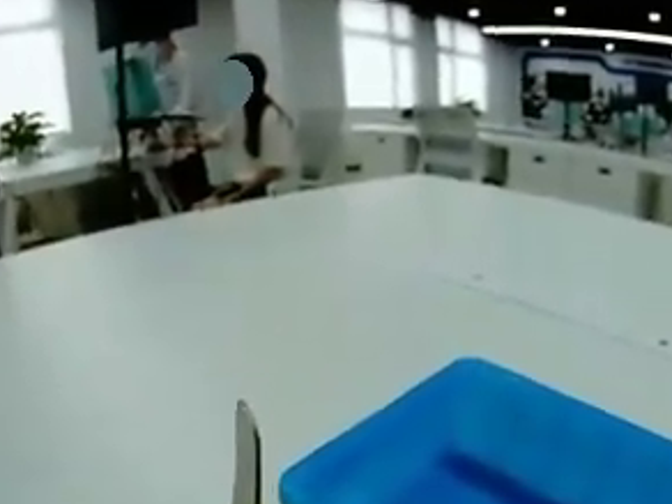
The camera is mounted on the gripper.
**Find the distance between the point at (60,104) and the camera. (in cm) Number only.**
387.0

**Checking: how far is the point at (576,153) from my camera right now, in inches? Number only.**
93.8

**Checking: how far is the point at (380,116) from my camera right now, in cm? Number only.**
572.5

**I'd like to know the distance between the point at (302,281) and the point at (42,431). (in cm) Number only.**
27.9

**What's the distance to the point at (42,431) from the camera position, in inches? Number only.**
9.0

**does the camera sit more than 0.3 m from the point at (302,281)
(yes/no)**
Yes

